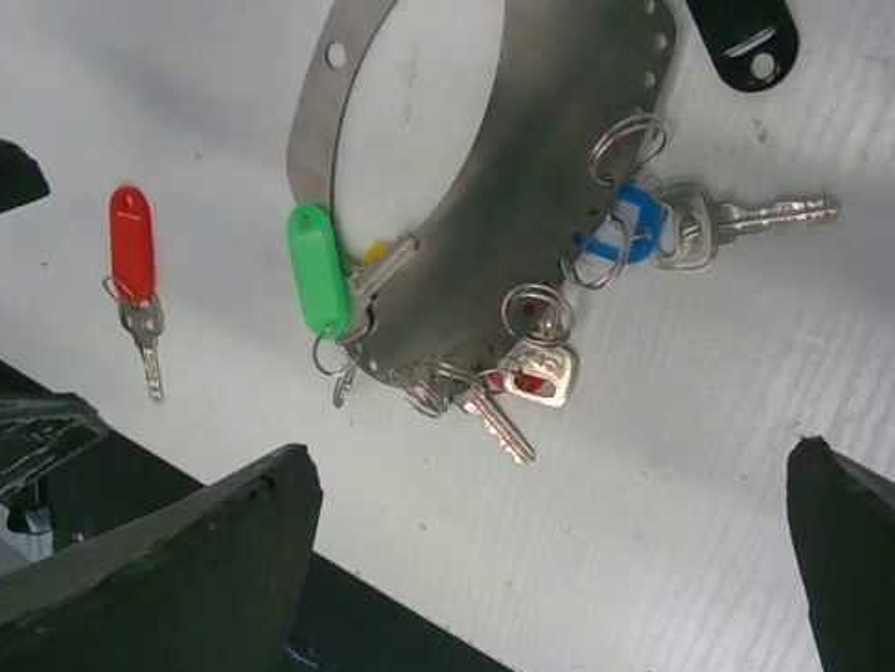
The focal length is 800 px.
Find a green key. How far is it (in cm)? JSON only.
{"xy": [310, 232], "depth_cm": 27.9}
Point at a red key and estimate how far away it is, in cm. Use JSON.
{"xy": [129, 207], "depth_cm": 32.8}
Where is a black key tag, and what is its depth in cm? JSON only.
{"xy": [743, 17], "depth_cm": 20.0}
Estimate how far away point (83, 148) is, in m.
0.33
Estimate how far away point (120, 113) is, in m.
0.32
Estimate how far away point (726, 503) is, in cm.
24.3
